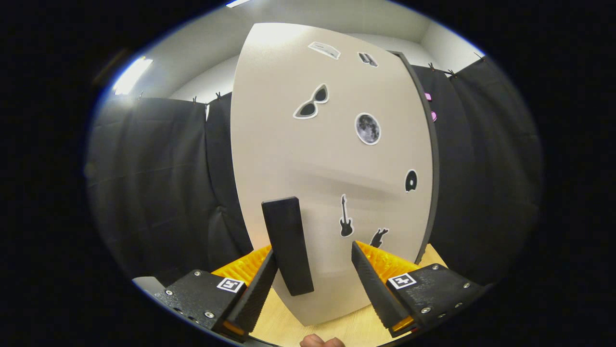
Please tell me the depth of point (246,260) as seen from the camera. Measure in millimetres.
104 mm

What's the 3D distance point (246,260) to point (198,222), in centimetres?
104.8 cm

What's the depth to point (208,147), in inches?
36.6 in

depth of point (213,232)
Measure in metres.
0.891 m

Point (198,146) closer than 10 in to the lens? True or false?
false

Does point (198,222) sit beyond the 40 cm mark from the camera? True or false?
true

